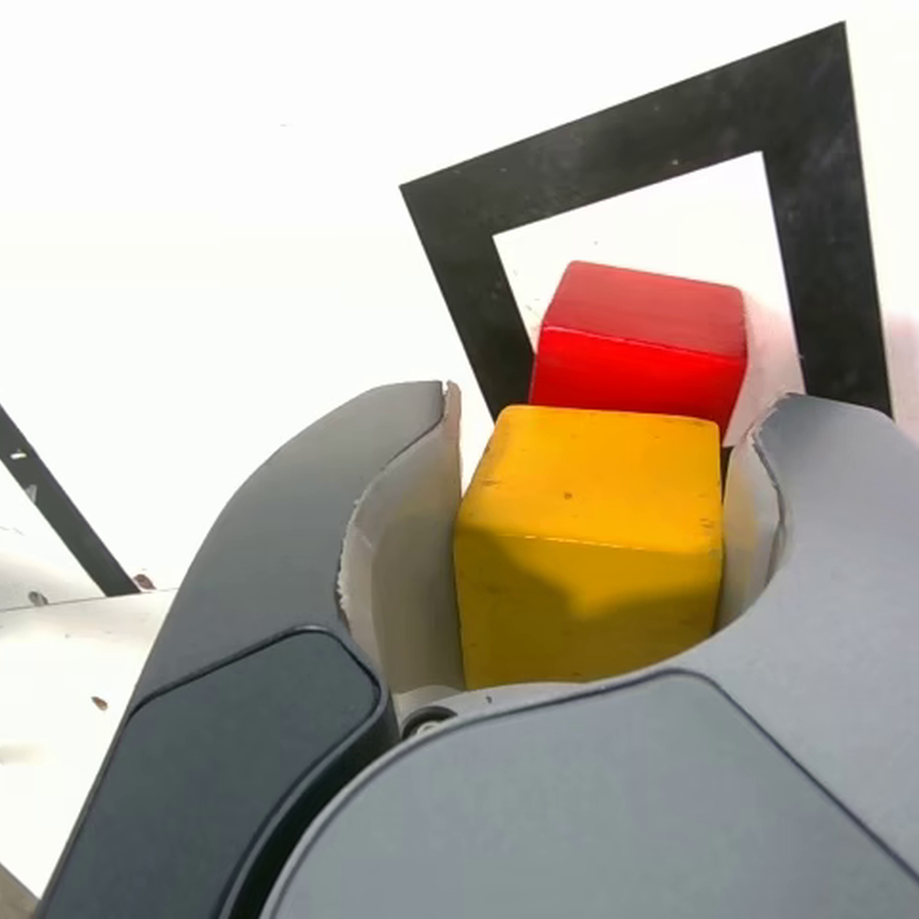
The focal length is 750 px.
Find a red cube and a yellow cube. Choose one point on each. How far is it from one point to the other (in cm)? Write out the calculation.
Red cube: pixel (630, 339), depth ~ 14.3 cm
Yellow cube: pixel (588, 527), depth ~ 10.7 cm
Gap in the image plane ~ 3.6 cm
Depth gap = 14.3 - 10.7 = 3.6 cm
Straight-line distance = sqrt(gap in the image plane**2 + depth gap**2) = sqrt(3.6**2 + 3.6**2) = 5.1 cm
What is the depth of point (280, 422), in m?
0.229
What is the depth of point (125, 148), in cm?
19.3
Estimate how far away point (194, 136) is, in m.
0.186
